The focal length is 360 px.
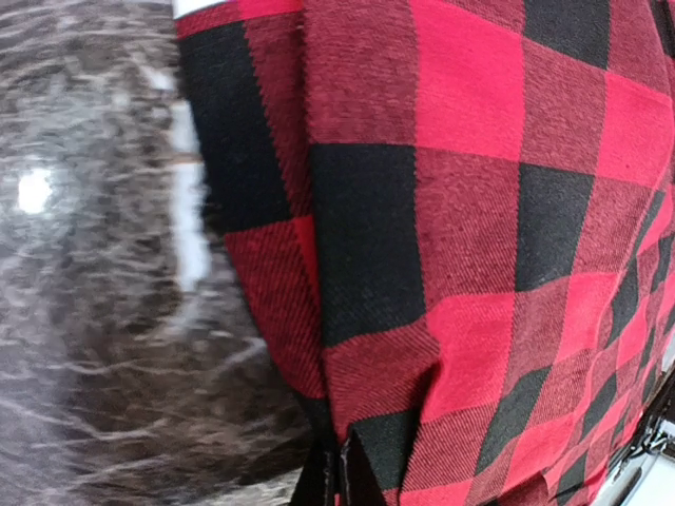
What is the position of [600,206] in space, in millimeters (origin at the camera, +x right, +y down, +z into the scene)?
(99, -17, 105)

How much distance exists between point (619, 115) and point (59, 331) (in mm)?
183

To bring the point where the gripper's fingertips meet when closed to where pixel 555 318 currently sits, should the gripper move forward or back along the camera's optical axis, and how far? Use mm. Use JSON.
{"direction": "forward", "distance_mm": 18}

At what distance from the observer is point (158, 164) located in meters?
0.064

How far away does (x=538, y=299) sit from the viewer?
101 millimetres

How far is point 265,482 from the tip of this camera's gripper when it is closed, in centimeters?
2.5

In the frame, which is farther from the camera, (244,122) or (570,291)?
(570,291)

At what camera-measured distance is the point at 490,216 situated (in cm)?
8.5

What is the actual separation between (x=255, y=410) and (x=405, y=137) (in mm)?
73

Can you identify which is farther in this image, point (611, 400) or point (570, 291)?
point (611, 400)

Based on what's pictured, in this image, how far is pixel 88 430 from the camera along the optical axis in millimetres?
68

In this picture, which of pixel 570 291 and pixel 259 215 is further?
pixel 570 291

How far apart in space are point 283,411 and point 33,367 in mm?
63

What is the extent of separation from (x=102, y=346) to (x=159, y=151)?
0.043 m

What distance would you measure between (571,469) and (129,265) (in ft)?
0.925

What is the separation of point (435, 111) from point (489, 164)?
22 millimetres

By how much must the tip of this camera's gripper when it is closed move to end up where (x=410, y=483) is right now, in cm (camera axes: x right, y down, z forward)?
(2.5, 2.2, 0.9)

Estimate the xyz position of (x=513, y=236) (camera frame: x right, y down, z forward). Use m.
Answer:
(0.050, -0.005, 0.090)

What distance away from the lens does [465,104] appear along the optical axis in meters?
0.074

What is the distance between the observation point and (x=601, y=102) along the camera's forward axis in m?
0.093

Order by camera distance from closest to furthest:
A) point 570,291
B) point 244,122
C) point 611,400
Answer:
point 244,122
point 570,291
point 611,400

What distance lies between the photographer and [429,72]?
0.223 ft

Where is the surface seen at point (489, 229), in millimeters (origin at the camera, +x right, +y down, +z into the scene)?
(41, -6, 86)

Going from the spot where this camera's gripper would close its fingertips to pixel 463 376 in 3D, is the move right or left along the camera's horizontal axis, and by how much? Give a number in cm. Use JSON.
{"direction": "right", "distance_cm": 3.6}

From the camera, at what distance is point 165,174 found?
0.065 meters

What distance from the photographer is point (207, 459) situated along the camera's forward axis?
8.2cm

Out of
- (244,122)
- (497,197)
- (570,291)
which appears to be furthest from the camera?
(570,291)
